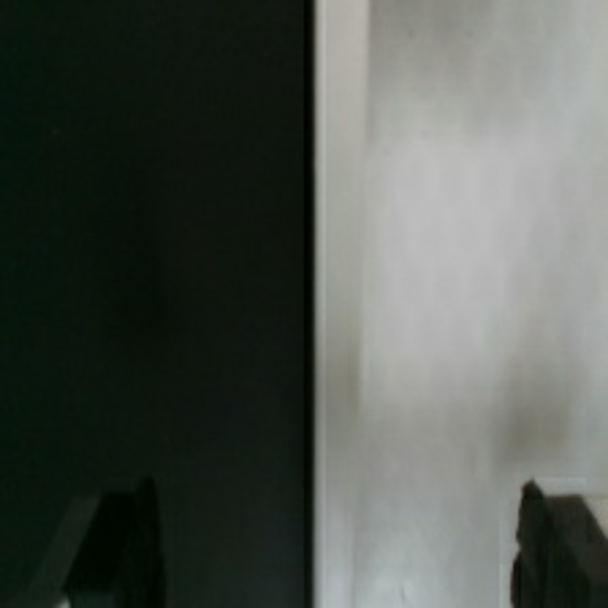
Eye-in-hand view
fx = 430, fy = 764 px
Measured from the camera, the spot at pixel (457, 232) is 84mm away.
Seen from the camera, the spot at pixel (584, 356) lies at a depth of 88mm.
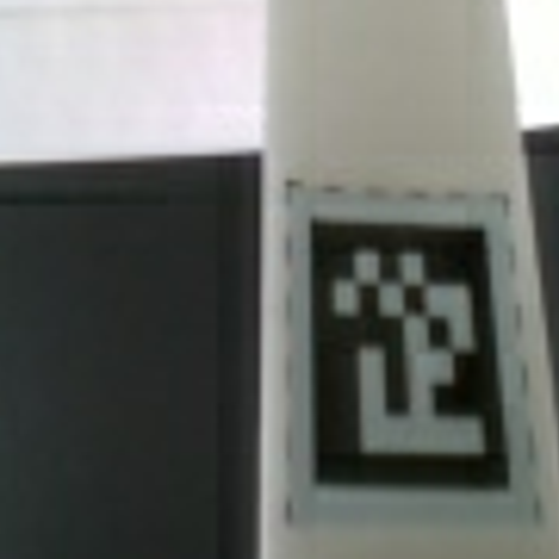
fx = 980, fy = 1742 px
Measured from the camera, the spot at pixel (108, 543) is 305mm away.
Seen from the camera, the spot at pixel (52, 96) lies at a depth of 198mm.
